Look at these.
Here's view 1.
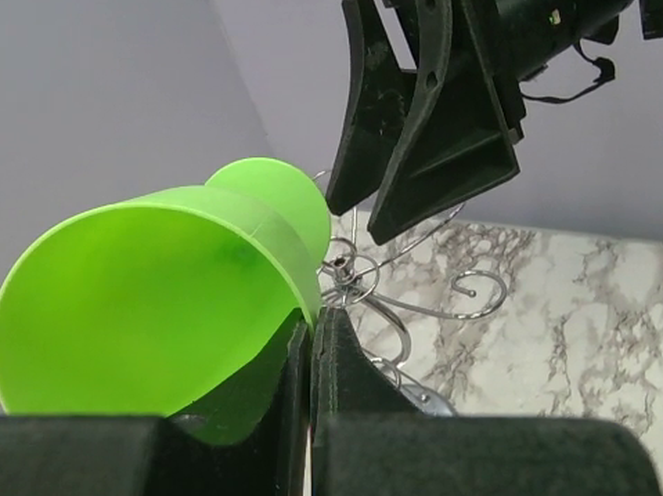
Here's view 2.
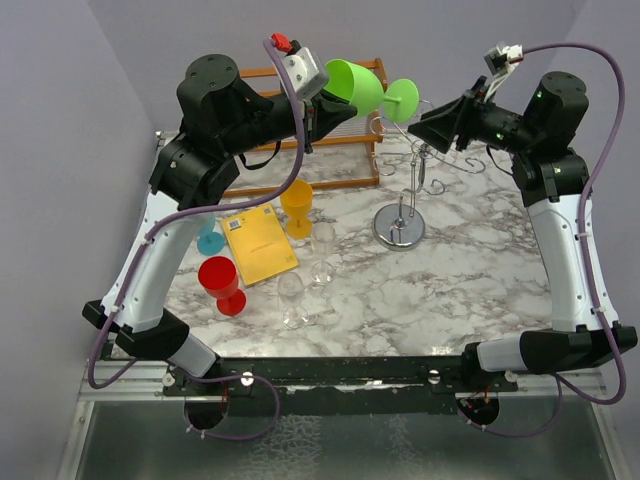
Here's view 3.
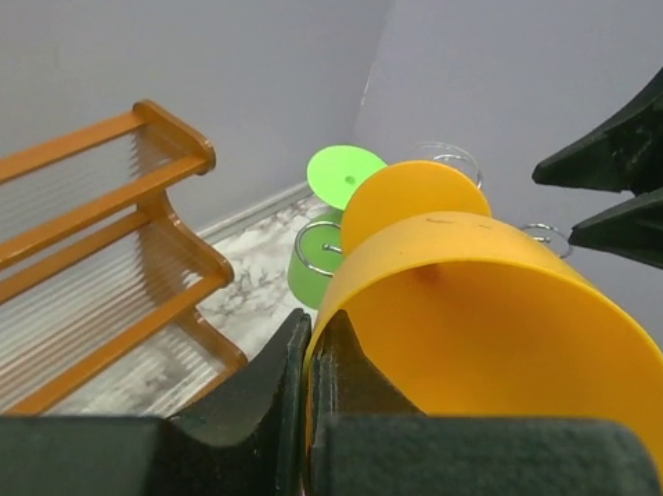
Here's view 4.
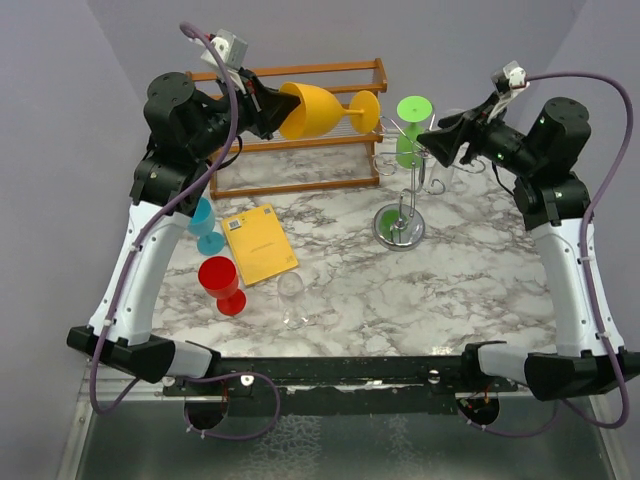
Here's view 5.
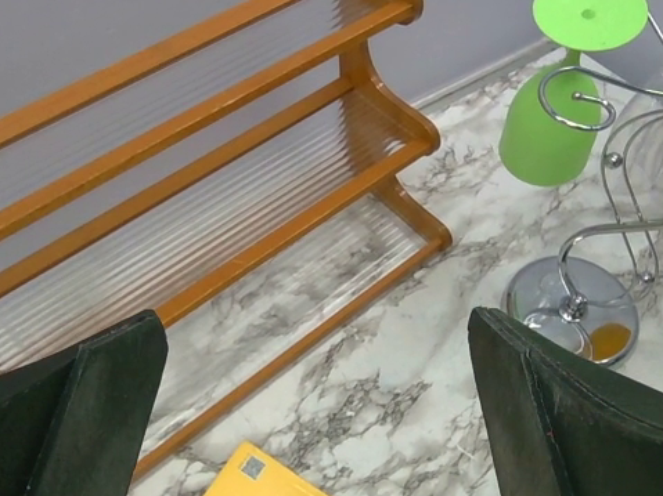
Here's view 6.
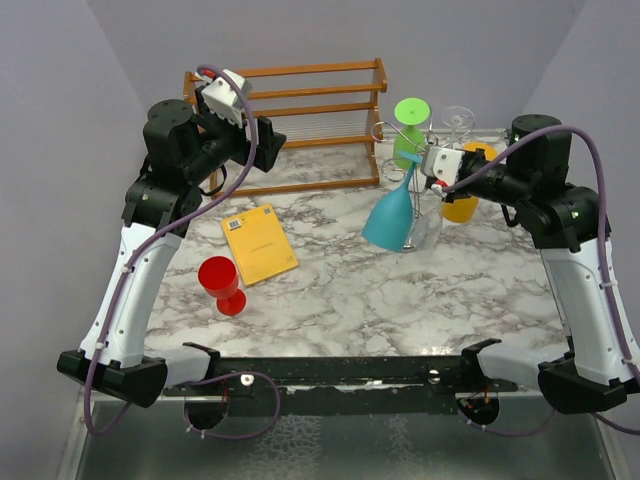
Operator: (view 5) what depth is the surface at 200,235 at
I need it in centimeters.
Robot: That's 66.5 cm.
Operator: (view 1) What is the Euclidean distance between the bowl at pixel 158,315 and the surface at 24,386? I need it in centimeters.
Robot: Looks like 5.0 cm.
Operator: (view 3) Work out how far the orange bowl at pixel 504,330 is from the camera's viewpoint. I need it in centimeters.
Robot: The orange bowl at pixel 504,330 sits about 17.7 cm away.
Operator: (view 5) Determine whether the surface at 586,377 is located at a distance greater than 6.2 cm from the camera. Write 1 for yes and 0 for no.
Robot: 1
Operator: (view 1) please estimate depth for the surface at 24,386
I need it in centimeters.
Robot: The camera is 14.6 cm from the surface at 24,386.
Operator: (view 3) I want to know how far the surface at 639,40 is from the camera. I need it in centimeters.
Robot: That's 66.6 cm.
